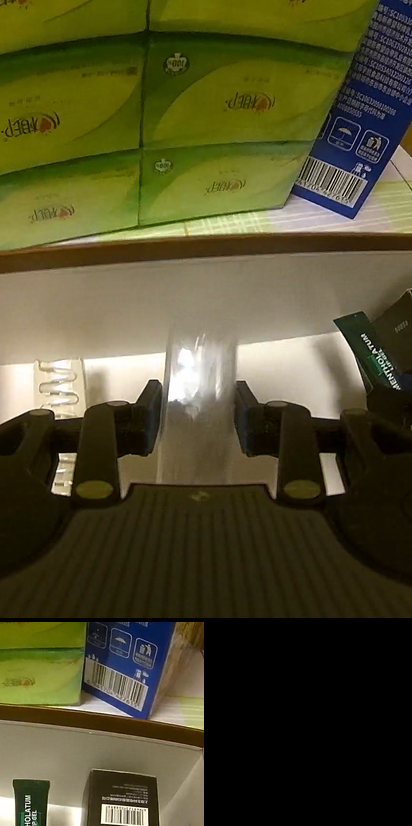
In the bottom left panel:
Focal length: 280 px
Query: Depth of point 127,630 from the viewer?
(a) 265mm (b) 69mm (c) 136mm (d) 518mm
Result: a
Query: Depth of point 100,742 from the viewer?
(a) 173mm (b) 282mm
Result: a
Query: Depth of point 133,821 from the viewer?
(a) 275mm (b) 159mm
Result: b
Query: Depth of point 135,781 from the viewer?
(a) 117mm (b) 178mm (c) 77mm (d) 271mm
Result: b
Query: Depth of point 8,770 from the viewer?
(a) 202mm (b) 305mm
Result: a
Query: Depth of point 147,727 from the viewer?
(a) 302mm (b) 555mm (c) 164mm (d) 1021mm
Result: c
